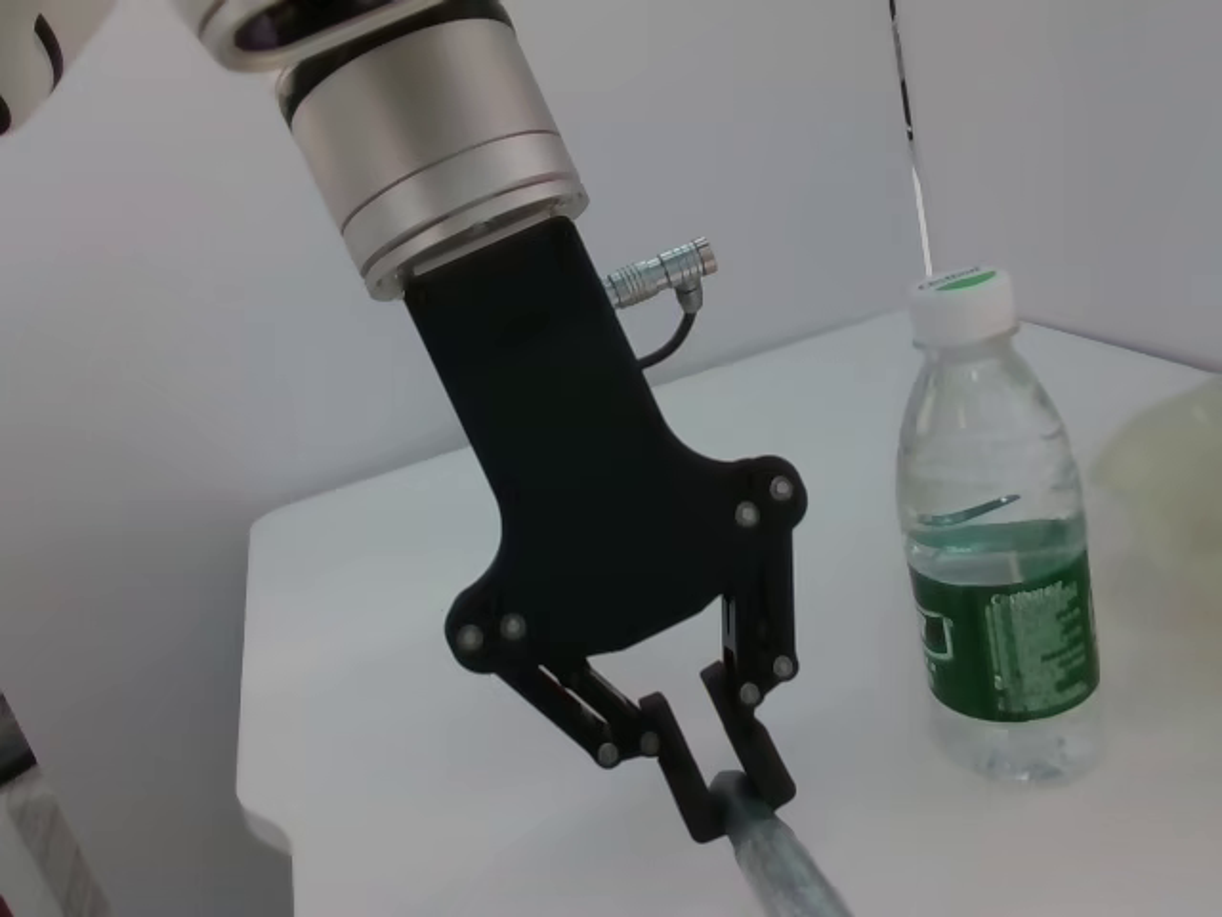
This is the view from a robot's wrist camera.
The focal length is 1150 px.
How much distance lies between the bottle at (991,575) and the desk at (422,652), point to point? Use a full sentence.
The bottle at (991,575) and the desk at (422,652) sit about 32.9 cm from each other.

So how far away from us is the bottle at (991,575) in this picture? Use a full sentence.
The bottle at (991,575) sits 37.9 cm from the camera.

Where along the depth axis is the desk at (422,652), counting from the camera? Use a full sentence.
Looking through the camera, the desk at (422,652) is about 61.0 cm away.

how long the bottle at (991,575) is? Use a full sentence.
Measured along its longest side, the bottle at (991,575) is about 18.0 cm.

